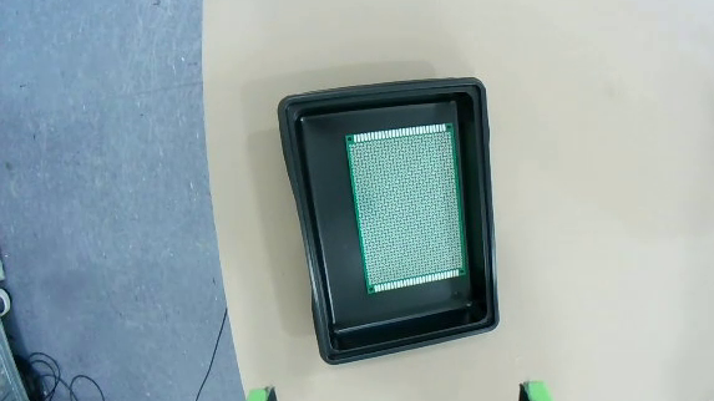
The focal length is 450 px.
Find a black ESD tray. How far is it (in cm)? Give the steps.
Position in the image: (361, 324)
Endpoints: (302, 231), (491, 204)
Size in the image = sqrt((491 - 302)**2 + (231 - 204)**2) = 191 px
True size ~ 13.2 cm
Depth = focal length * true size / size in the image = 450 * 13.2 / 191 = 31.1 cm
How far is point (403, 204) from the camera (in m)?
0.33
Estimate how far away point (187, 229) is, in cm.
111.4
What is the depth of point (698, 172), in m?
0.40
